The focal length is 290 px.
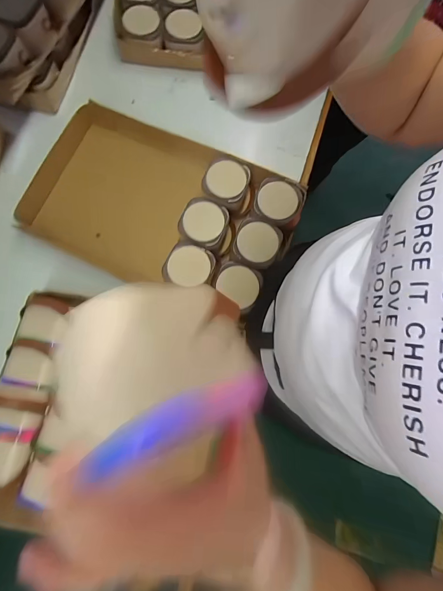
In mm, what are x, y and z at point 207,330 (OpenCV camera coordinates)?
(-7, 16, 145)

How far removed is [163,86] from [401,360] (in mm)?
750

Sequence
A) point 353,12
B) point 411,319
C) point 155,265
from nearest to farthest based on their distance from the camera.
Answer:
point 353,12, point 411,319, point 155,265

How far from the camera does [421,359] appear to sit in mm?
179

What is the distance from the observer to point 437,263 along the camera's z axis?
0.185 meters

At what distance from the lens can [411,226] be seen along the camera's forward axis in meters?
0.202

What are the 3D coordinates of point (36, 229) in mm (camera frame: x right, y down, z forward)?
(-369, -134, 556)

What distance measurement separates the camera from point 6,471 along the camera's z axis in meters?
0.446

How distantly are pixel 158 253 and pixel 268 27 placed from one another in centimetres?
51.2

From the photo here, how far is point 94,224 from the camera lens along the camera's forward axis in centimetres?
57.5

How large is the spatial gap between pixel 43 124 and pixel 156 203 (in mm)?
334

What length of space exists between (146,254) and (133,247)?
32 mm

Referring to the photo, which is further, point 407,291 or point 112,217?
point 112,217

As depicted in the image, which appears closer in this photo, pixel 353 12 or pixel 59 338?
pixel 353 12

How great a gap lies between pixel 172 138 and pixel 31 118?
326mm

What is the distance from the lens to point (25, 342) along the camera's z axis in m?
0.459

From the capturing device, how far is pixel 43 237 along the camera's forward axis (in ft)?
1.848

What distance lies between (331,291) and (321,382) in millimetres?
93

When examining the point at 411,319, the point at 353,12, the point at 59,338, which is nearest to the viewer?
the point at 353,12

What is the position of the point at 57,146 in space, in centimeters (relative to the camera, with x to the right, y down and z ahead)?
(-32.8, -30.0, 54.6)

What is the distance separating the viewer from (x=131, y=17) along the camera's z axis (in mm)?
572

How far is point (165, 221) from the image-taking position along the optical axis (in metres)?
0.583

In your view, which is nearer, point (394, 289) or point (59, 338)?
point (394, 289)
